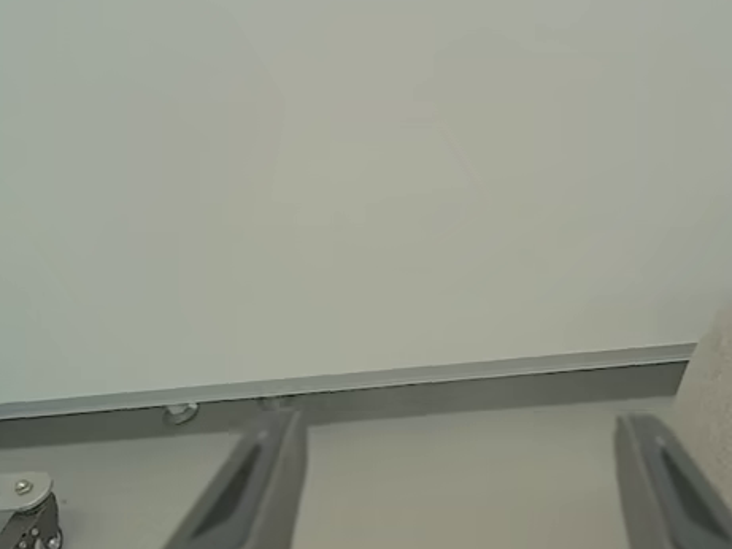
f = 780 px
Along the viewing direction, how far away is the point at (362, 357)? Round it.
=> 75 centimeters
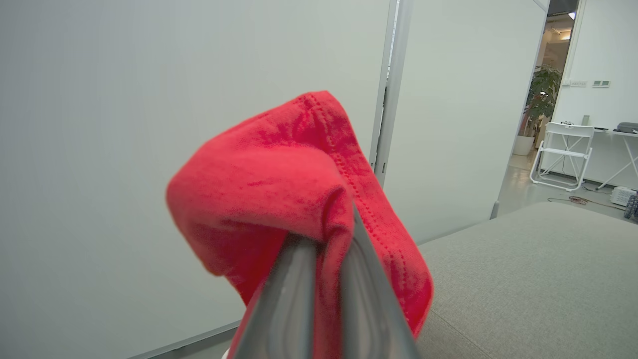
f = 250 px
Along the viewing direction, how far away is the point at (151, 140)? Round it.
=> 44 centimeters
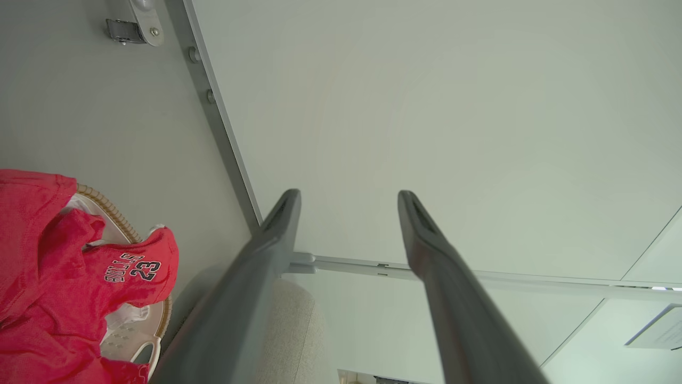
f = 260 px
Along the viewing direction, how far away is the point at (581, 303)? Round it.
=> 84 centimeters
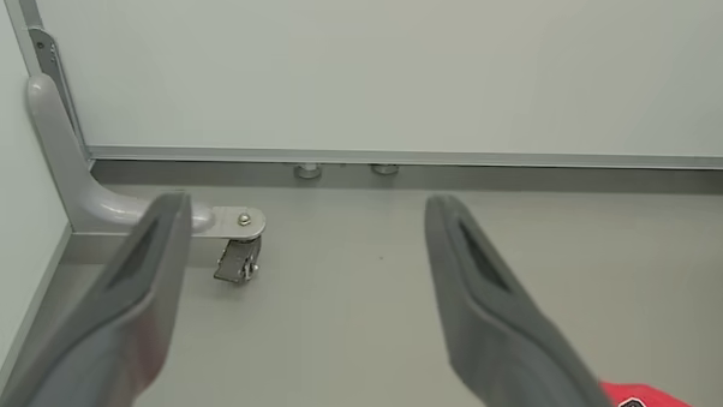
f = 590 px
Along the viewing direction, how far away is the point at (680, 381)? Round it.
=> 62 centimeters
